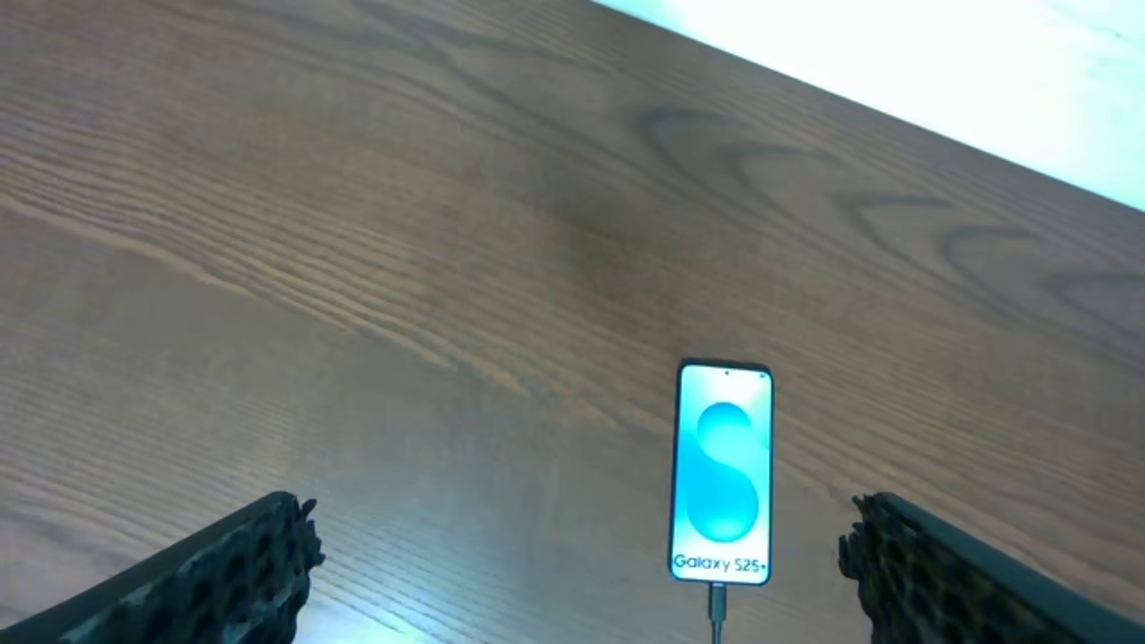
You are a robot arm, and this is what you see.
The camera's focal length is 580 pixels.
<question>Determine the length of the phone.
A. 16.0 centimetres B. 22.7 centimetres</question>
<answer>A. 16.0 centimetres</answer>
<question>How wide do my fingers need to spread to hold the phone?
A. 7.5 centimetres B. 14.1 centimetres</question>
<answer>A. 7.5 centimetres</answer>
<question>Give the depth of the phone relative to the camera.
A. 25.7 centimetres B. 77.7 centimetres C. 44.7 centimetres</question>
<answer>C. 44.7 centimetres</answer>
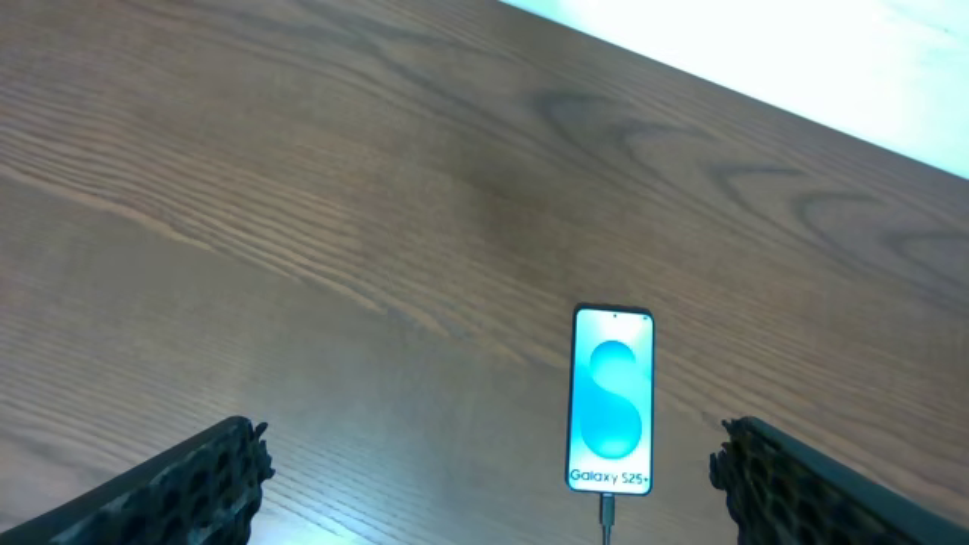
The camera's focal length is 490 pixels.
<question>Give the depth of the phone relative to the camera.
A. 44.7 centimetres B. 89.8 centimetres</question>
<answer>A. 44.7 centimetres</answer>
